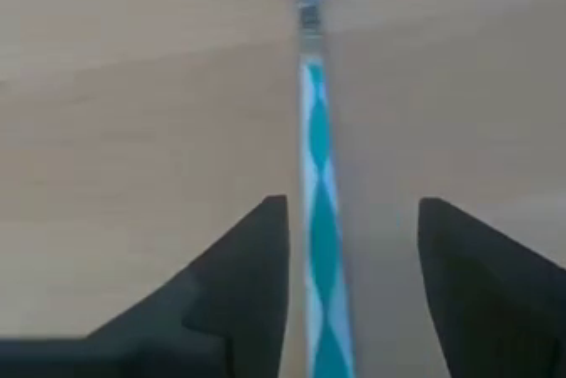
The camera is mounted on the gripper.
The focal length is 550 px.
- approach-axis distance from the jaw tips to the fork @ (311, 79): 49 mm
- sideways move to the fork @ (311, 79): Left: 11 mm
- the fork @ (311, 79) height off gripper centerline, wrist view: Up: 16 mm
